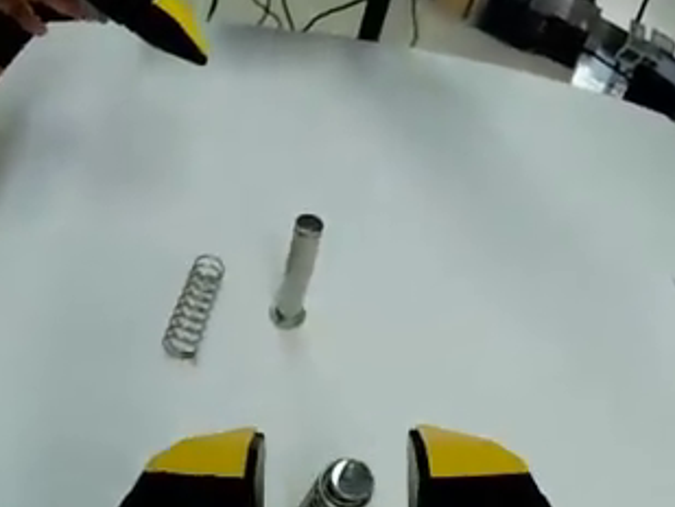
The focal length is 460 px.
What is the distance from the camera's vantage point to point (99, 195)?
24.5 cm

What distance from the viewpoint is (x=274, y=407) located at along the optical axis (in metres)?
0.179

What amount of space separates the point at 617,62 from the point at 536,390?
5244 millimetres

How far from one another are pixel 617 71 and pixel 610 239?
16.348 ft

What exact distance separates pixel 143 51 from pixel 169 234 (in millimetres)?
290

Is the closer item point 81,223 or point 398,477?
point 398,477

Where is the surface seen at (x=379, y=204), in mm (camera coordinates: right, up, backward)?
(27, 32, -300)

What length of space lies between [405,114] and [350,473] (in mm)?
365

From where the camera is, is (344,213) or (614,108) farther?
(614,108)

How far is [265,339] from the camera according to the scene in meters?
0.202

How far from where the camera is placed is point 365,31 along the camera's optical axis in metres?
0.667

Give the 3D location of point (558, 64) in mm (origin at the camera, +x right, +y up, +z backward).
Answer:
(2272, 1897, -4087)

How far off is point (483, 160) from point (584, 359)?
0.209m

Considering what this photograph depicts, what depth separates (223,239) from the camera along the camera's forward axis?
0.243 m

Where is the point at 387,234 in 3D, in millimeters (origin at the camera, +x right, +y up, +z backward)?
(30, 11, -278)

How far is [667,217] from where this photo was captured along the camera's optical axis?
1.369 ft

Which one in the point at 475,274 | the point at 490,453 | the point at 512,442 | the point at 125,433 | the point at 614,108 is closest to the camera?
the point at 490,453

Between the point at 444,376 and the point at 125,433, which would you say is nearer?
the point at 125,433

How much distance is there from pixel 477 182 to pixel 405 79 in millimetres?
204

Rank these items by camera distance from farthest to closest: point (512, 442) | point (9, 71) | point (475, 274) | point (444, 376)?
point (9, 71)
point (475, 274)
point (444, 376)
point (512, 442)

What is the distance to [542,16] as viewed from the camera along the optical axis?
3938mm

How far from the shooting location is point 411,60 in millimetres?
562

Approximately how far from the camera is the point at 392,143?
37.0cm
